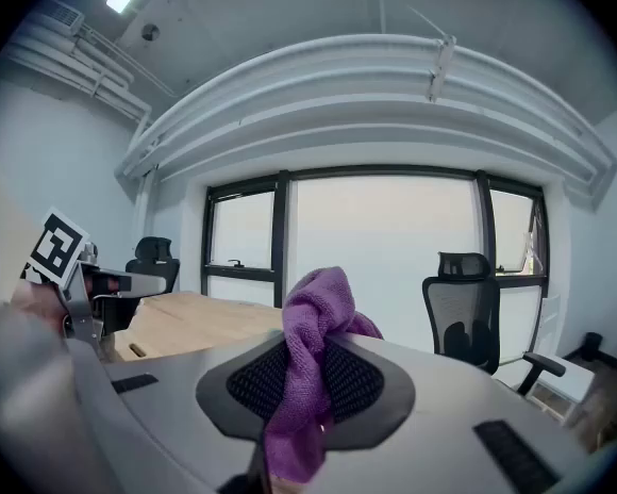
depth reading for the point at (406, 259) (centimeters) = 98.7
range to the point at (214, 193) (centimeters) = 147.3
measured depth of the point at (324, 110) (centimeters) = 80.7
sensor-to-point at (360, 167) distance (centimeters) = 107.8
depth reading for the point at (388, 259) (centimeters) = 103.0
distance from camera to the point at (192, 133) (centimeters) = 95.2
